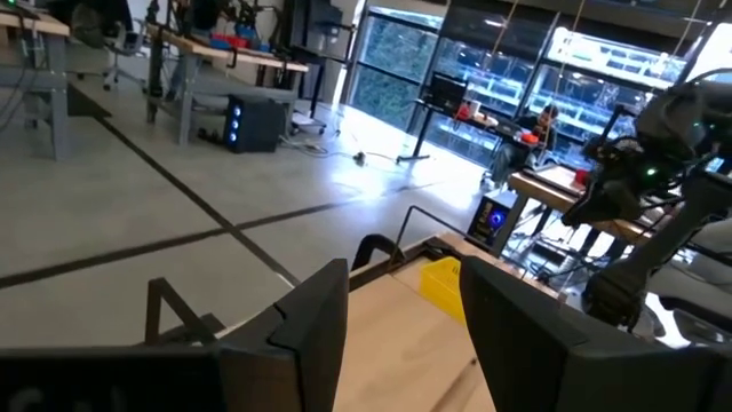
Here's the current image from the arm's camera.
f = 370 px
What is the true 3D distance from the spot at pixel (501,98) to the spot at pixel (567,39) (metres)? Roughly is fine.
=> 0.9
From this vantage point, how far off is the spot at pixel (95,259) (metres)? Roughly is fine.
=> 1.8
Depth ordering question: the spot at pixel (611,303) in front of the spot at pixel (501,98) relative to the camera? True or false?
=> True.
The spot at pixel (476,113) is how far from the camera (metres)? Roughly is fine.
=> 4.3
